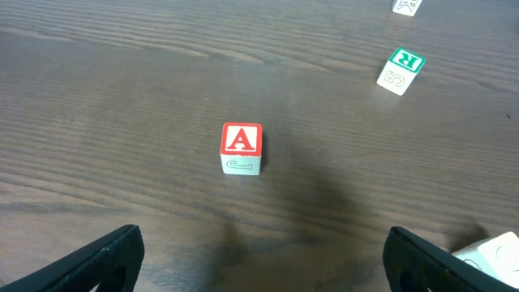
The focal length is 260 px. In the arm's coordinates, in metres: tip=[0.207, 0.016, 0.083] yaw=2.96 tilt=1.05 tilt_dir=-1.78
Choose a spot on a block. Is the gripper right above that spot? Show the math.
Block: pixel (240, 149)
Spot straight below the gripper: (252, 278)
Gap right in the image ~ -0.011 m
Gap up in the image ~ 0.080 m
Image right, in the arm's axes = (cos(yaw), sin(yaw)) = (cos(2.96), sin(2.96)) = (-0.984, 0.181)
Image up, in the arm's axes = (-sin(yaw), cos(yaw)) = (-0.181, -0.984)
Move = gap right * image right + gap up * image up = -0.011 * (-0.984, 0.181) + 0.080 * (-0.181, -0.984) = (-0.004, -0.081) m
New position = tip + move = (0.207, 0.016) + (-0.004, -0.081) = (0.203, -0.065) m
Length of the move = sqrt((-0.004)**2 + (-0.081)**2) = 0.081 m
Lined up (within 0.02 m)? 0.081 >= 0.02, so no
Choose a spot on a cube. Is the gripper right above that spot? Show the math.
Cube: pixel (491, 255)
Spot straight below the gripper: (252, 278)
Gap right in the image ~ 0.146 m
Gap up in the image ~ 0.009 m
Image right, in the arm's axes = (cos(yaw), sin(yaw)) = (cos(2.96), sin(2.96)) = (-0.984, 0.181)
Image up, in the arm's axes = (-sin(yaw), cos(yaw)) = (-0.181, -0.984)
Move = gap right * image right + gap up * image up = 0.146 * (-0.984, 0.181) + 0.009 * (-0.181, -0.984) = (-0.145, 0.018) m
New position = tip + move = (0.207, 0.016) + (-0.145, 0.018) = (0.062, 0.034) m
Length of the move = sqrt((-0.145)**2 + 0.018**2) = 0.146 m
Lined up (within 0.02 m)? 0.146 >= 0.02, so no
